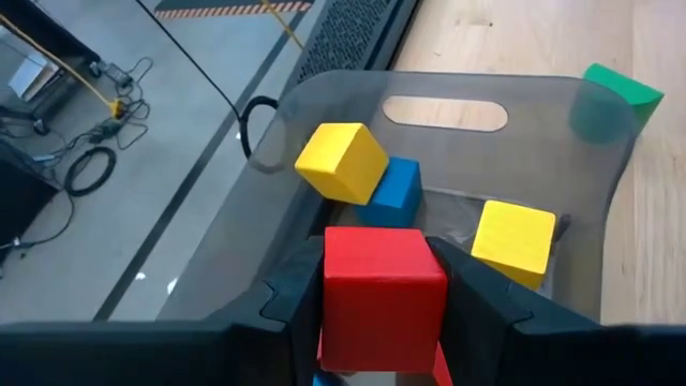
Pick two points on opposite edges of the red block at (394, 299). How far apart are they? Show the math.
True span ~ 2.8 cm
Endpoints: (324, 298), (444, 301)
Apparent span = sqrt((444 - 324)**2 + (301 - 298)**2) = 120 px
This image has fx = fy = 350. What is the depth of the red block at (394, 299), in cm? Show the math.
Distance from the camera = focal length * true span / apparent span = 350 * 2.8 / 120 = 8.2 cm
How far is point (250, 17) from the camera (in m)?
2.246
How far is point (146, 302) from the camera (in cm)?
125.9
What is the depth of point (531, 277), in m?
0.145
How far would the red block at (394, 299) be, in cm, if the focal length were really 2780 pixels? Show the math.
Distance from the camera = focal length * true span / apparent span = 2780 * 2.8 / 120 = 64.9 cm
